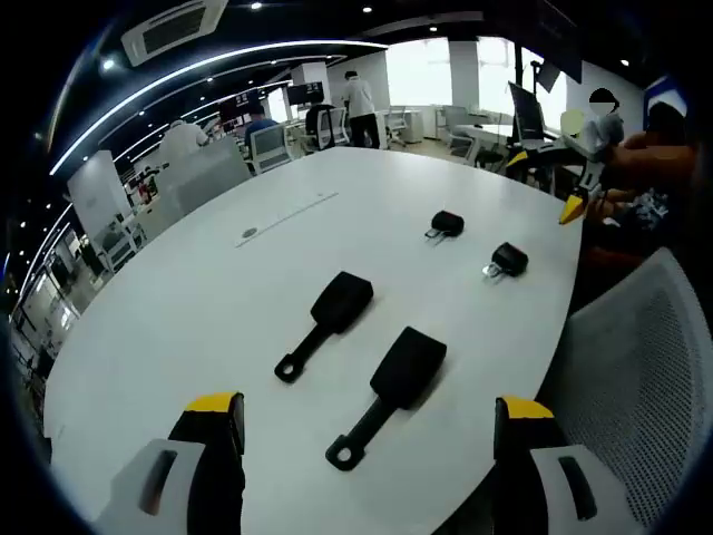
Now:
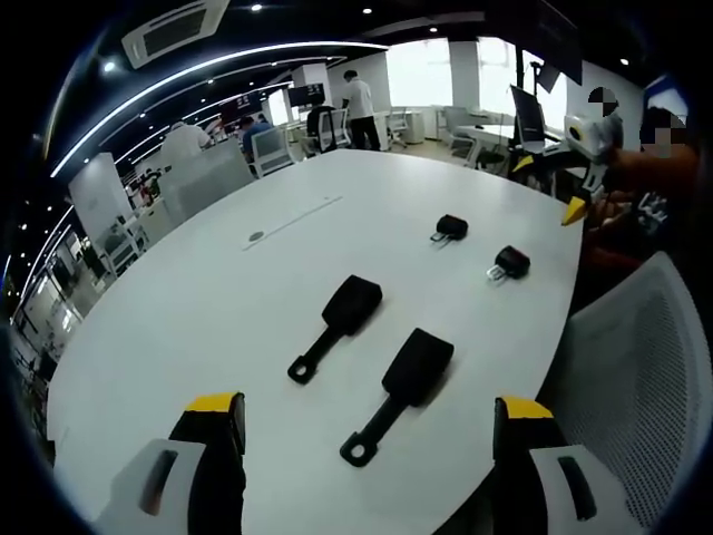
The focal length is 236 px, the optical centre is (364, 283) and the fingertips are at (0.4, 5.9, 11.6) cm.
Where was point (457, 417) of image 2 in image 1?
[450, 420]
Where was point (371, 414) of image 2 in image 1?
[359, 416]
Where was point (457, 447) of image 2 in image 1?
[448, 452]
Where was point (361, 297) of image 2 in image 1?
[351, 294]
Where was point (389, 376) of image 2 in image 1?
[378, 376]
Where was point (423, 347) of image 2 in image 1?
[415, 346]
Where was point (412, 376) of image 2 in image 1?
[402, 377]
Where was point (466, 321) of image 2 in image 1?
[461, 319]
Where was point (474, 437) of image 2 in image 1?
[470, 438]
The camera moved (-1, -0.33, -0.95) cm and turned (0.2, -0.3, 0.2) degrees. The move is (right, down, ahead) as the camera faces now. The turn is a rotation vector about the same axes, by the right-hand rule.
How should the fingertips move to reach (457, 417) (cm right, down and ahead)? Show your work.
Same point in image 1: (450, 420)
Lens distortion: too large to triangulate
Depth: about 19.2 cm
Right of the camera: about 9.1 cm
Down from the camera: about 13.2 cm
Offset = (right, down, depth) - fingertips = (9.1, 13.2, 19.2) - (0.4, 5.9, 11.6) = (8.7, 7.3, 7.6) cm
If I closed now, would that point be between the fingertips? no
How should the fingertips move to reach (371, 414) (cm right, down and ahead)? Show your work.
Same point in image 1: (359, 416)
Lens distortion: too large to triangulate
Depth: about 20.8 cm
Right of the camera: about 0.7 cm
Down from the camera: about 12.9 cm
Offset = (right, down, depth) - fingertips = (0.7, 12.9, 20.8) - (0.4, 5.9, 11.6) = (0.3, 7.0, 9.2) cm
If I closed now, would that point be between the fingertips? no
